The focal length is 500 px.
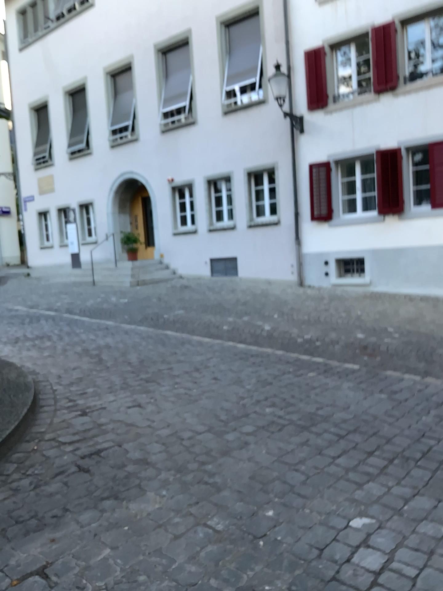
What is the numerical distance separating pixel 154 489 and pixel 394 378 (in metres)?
3.02

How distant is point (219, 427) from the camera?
3.50 metres

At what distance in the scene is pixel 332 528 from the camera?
227 cm

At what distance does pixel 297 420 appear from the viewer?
3666mm

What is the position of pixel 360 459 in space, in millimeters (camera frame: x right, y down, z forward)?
(841, 1028, 3002)

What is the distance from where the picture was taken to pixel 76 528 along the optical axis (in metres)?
2.23

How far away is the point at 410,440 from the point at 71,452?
2.18 m

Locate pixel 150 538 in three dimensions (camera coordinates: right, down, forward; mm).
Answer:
(-308, 1085, 2170)

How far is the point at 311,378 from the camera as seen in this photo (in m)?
4.89

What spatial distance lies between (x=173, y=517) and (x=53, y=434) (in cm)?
130

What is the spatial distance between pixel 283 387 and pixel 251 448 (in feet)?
4.81

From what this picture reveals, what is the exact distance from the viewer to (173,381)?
4.68 meters

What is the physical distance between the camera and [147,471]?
9.14ft

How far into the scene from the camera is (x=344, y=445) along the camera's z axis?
320 centimetres

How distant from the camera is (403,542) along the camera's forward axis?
2.18 metres

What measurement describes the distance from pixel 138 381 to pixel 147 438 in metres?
1.43

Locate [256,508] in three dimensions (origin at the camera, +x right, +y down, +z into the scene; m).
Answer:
(0.17, 1.07, 2.43)
